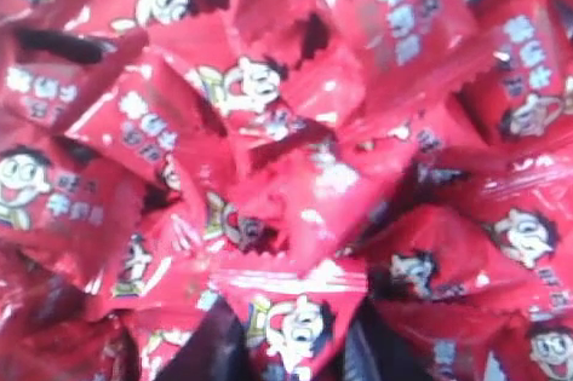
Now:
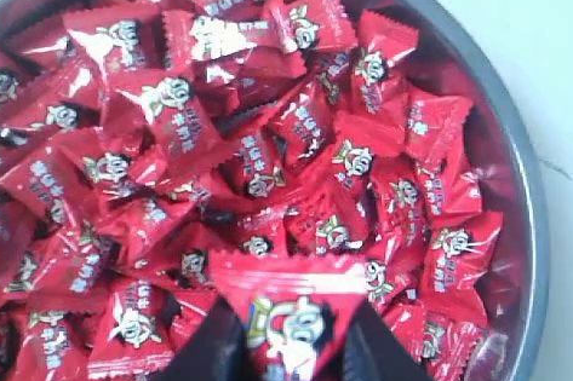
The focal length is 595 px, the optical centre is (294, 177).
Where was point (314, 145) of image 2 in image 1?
out of view
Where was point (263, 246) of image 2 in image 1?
[538, 232]
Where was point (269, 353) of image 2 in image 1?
moved
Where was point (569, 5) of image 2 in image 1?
out of view
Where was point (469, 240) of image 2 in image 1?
out of view
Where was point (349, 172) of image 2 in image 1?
out of view
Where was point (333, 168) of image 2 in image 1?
out of view
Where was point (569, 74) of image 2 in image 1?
out of view
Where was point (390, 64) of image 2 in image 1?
out of view
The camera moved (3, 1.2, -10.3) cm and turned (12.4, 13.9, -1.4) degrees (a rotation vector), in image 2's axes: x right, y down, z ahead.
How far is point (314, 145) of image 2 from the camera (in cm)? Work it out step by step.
In image 1: out of view, so can't triangulate
Depth by eye: about 23.0 cm
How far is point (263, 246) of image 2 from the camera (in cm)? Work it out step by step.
In image 1: (538, 232)
Lens distortion: small
Corrected for the turn = (538, 232) rotated by (-12.4, -13.9, 1.4) degrees = (385, 363)
Disparity in x = 385 - 263 = 122 px
Pixels from centre = 385 - 294 = 91 px
Depth = (focal length * move right - pixels from centre * move ahead) / disparity = (595 * 3 - 91 * (-10.3)) / 122 = (1785 - (-937.3)) / 122 = 2722.3 / 122 = 22.3 cm
